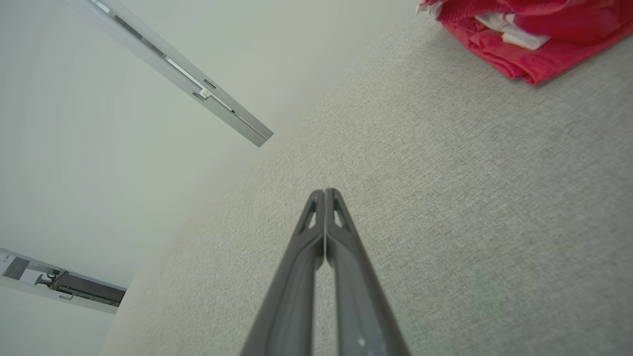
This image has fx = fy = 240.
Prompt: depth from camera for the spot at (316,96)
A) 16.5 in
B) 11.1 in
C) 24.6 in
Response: A

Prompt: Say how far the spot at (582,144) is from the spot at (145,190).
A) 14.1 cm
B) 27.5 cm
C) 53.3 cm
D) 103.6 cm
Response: D

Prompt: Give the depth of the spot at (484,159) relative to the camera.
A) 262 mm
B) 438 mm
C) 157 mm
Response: C

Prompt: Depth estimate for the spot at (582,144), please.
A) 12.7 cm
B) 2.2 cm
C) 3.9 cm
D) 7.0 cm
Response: A

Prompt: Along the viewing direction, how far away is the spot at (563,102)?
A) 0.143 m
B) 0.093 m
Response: A

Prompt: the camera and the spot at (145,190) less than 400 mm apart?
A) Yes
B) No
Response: B

